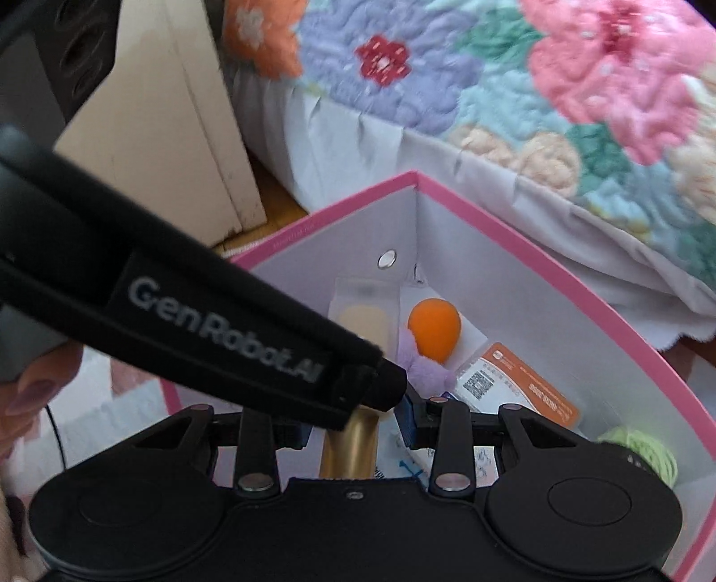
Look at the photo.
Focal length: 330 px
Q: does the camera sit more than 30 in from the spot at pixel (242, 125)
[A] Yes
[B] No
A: [B]
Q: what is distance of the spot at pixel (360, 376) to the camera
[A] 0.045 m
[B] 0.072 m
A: [B]
